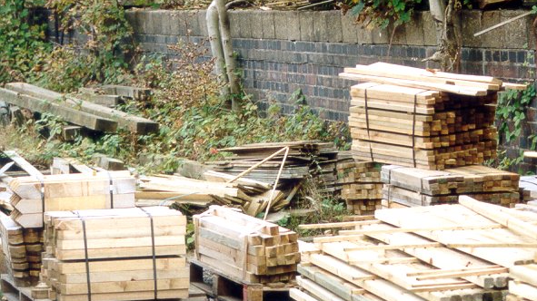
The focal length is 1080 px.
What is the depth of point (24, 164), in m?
10.078
